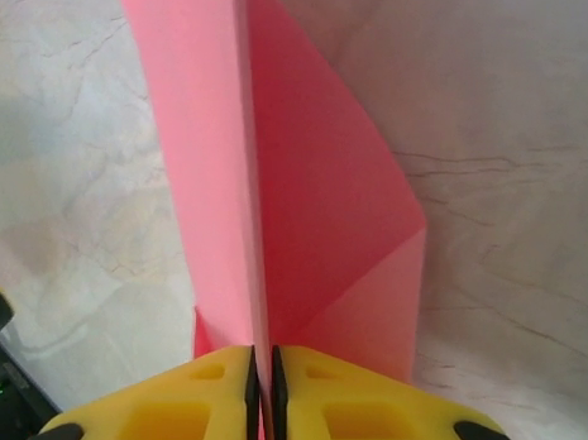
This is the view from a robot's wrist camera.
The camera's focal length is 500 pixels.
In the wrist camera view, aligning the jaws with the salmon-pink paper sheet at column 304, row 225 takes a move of 0.9 cm to the right and 1.5 cm up.
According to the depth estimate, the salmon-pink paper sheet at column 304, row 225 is 11.0 cm from the camera.
